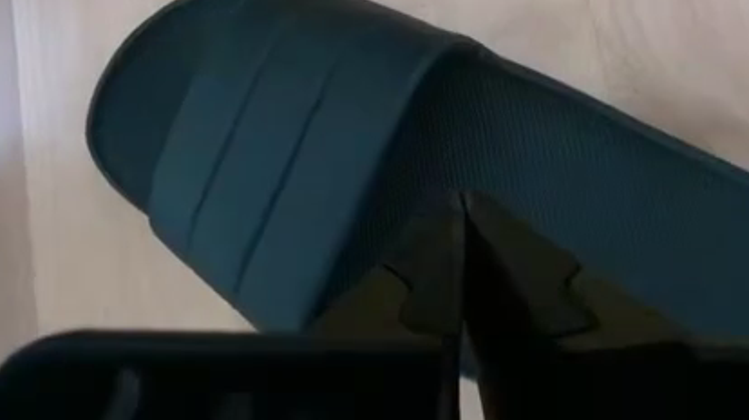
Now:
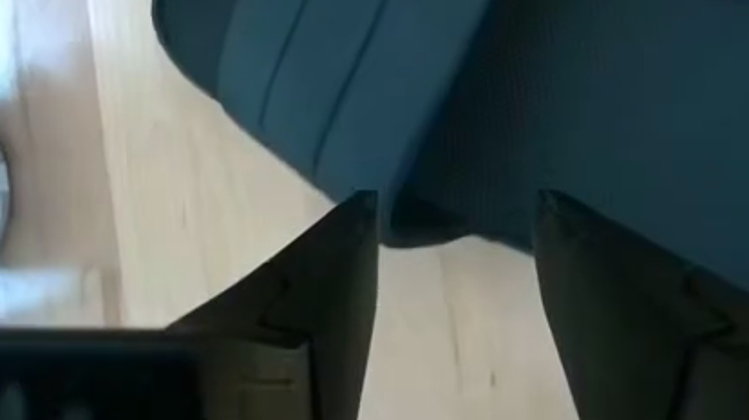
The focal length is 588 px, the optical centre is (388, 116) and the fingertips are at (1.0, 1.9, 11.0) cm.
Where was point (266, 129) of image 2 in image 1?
[193, 254]
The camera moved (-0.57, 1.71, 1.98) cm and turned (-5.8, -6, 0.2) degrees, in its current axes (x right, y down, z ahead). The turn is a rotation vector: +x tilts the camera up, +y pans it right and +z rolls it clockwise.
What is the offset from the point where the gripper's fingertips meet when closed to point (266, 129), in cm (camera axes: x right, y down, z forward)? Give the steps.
In image 1: (193, 254)
Lens distortion: small
Without the rotation = (193, 254) rotated by (5.8, 6, -0.2) degrees = (263, 190)
Shift in y = 190 - 129 = 61 px
Pixels from centre = 190 - 116 = 74 px
Depth = (focal length * move down - pixels from centre * move ahead) / shift = (588 * 1.71 - 74 * 1.98) / 61 = (1005.48 - 146.52) / 61 = 858.96 / 61 = 14.1 cm
Right of the camera = (x - centre x) * depth / focal length = (266 - 388) * 14.1 / 588 = -2.9 cm
Down from the camera = (y - centre y) * depth / focal length = (129 - 116) * 14.1 / 588 = 0.3 cm
From the fingertips = (right, down, depth) - fingertips = (-2.9, 0.3, 14.1) - (1.0, 1.9, 11.0) = (-3.9, -1.6, 3.1) cm
Between the fingers? no
